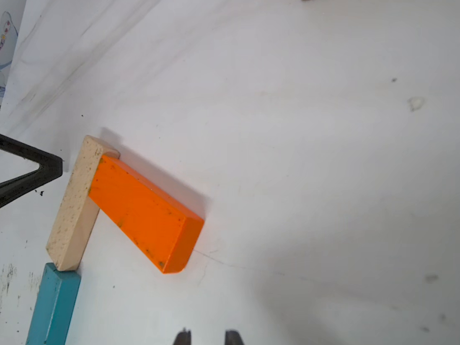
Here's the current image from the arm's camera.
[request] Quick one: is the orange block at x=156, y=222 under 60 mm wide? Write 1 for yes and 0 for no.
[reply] 1
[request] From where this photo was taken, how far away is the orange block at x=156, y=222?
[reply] 140 mm
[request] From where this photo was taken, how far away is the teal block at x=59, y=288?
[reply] 190 mm
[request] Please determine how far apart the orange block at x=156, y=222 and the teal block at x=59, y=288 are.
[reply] 101 mm
